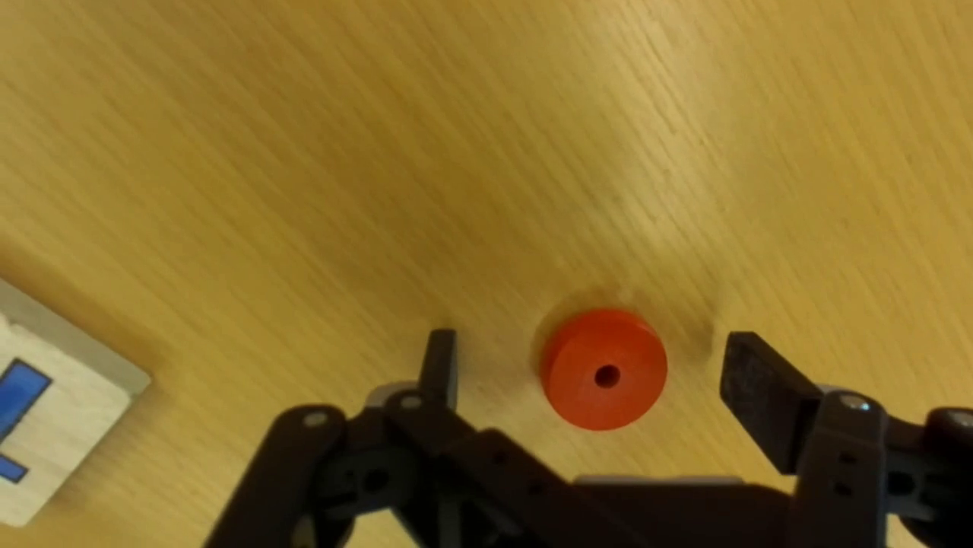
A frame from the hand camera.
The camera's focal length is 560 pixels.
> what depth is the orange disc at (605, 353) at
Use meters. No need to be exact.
~0.16 meters
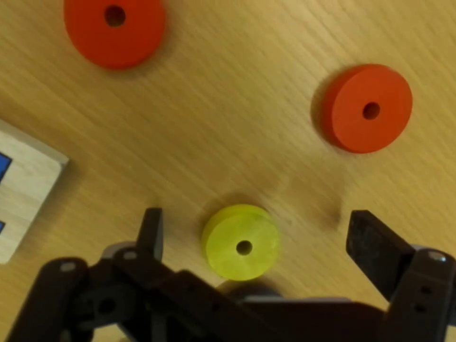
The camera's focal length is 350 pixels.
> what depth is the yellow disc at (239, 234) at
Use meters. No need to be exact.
~0.16 meters
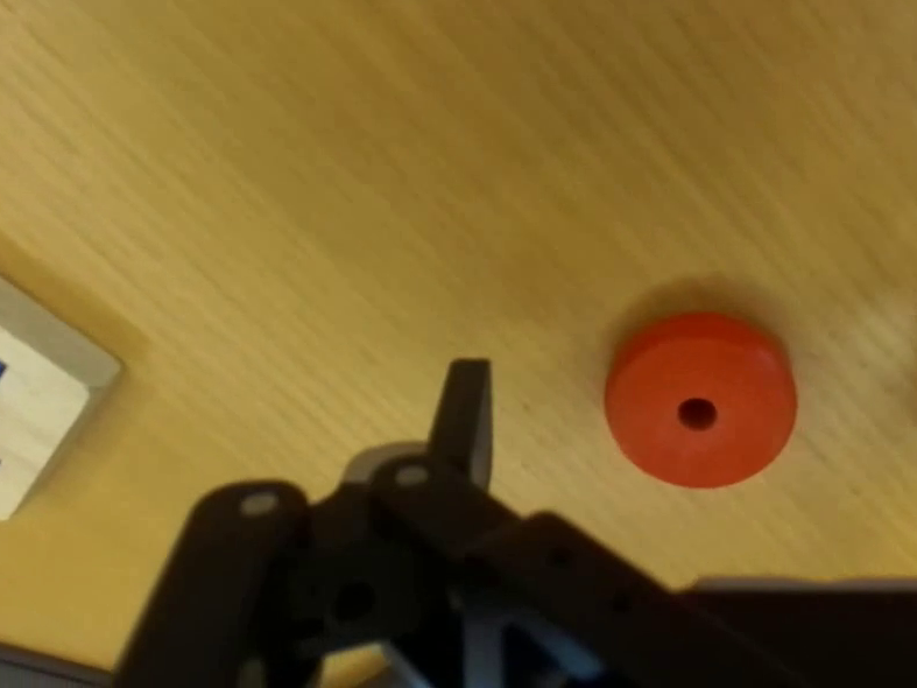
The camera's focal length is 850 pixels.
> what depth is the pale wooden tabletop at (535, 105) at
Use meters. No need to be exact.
~0.15 meters
